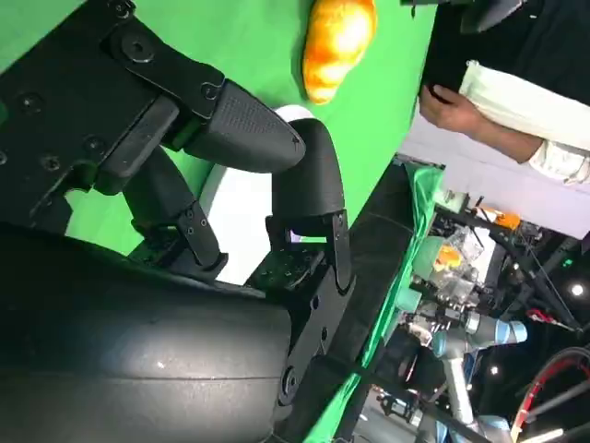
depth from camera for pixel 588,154 77.0 centimeters
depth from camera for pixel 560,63 65.8 centimeters
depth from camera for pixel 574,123 69.8 centimeters
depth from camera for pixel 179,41 18.2 centimeters
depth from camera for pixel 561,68 66.1 centimeters
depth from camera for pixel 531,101 68.9 centimeters
